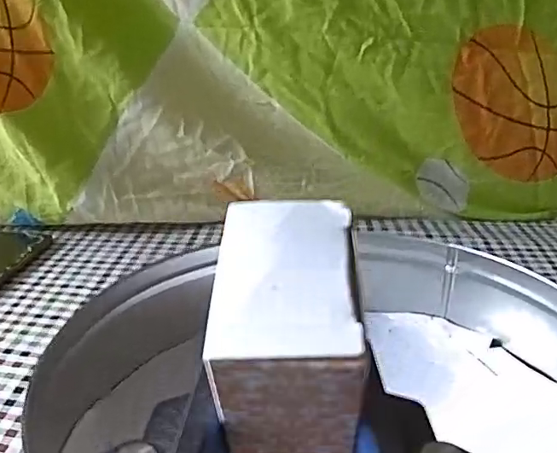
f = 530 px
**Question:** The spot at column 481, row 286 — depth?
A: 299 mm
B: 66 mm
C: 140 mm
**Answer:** A: 299 mm

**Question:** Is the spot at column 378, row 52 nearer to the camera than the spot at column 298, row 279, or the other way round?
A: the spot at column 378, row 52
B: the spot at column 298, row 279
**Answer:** B: the spot at column 298, row 279

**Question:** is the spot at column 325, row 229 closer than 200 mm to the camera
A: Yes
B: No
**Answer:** A: Yes

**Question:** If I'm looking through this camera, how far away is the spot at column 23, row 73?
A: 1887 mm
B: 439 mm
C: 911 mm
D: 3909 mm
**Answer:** B: 439 mm

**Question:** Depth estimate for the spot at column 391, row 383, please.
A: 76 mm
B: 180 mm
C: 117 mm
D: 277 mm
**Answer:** D: 277 mm

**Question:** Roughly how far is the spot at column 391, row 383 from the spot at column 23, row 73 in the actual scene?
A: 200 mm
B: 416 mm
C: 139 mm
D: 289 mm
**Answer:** B: 416 mm

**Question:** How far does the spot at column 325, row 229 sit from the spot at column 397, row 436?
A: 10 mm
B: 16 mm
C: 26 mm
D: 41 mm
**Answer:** D: 41 mm

